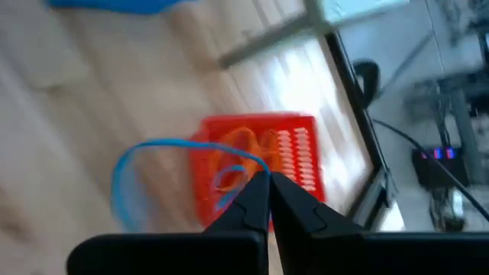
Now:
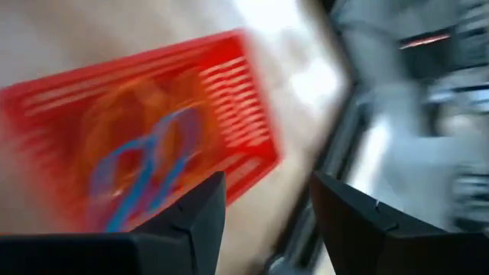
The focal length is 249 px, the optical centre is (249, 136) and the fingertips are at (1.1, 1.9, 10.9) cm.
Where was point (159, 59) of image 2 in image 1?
[257, 119]
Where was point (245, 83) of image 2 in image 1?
[304, 145]
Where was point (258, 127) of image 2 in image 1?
[309, 179]
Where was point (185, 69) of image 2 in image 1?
[269, 128]
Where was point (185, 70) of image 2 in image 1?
[269, 128]
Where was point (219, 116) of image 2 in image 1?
[284, 163]
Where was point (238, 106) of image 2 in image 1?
[299, 158]
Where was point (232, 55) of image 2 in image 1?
[298, 125]
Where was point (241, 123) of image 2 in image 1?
[297, 172]
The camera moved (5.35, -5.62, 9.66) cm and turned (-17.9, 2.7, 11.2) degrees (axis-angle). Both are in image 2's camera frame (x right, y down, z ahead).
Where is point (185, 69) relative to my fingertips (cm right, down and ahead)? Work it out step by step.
Match in image 1: (269, 128)
Lens distortion: small
Without the rotation = (269, 128) rotated by (17.9, -2.7, -11.2) degrees = (248, 44)
Disparity in x = 248 - 185 = 63 px
Pixels from centre = 248 - 249 = -1 px
Depth = (focal length × move right - pixels from centre × move ahead) / disparity = (249 × 5.35 - (-1) × 9.66) / 63 = (1332.15 - (-9.66)) / 63 = 1341.81 / 63 = 21.3 cm
Right of the camera = (x - centre x) × depth / focal length = (185 - 249) × 21.3 / 249 = -5.5 cm
Down from the camera = (y - centre y) × depth / focal length = (69 - 136) × 21.3 / 249 = -5.7 cm
Offset = (right, down, depth) - fingertips = (-5.5, -5.7, 21.3) - (1.1, 1.9, 10.9) = (-6.6, -7.6, 10.4) cm
Is that point where the fingertips would close? no
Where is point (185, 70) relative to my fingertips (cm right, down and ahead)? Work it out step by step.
Match in image 1: (269, 128)
Lens distortion: small
Without the rotation = (269, 128) rotated by (17.9, -2.7, -11.2) degrees = (248, 44)
Disparity in x = 248 - 185 = 63 px
Pixels from centre = 248 - 249 = -1 px
Depth = (focal length × move right - pixels from centre × move ahead) / disparity = (249 × 5.35 - (-1) × 9.66) / 63 = (1332.15 - (-9.66)) / 63 = 1341.81 / 63 = 21.3 cm
Right of the camera = (x - centre x) × depth / focal length = (185 - 249) × 21.3 / 249 = -5.5 cm
Down from the camera = (y - centre y) × depth / focal length = (70 - 136) × 21.3 / 249 = -5.6 cm
Offset = (right, down, depth) - fingertips = (-5.5, -5.6, 21.3) - (1.1, 1.9, 10.9) = (-6.6, -7.5, 10.4) cm
Is that point where the fingertips would close? no
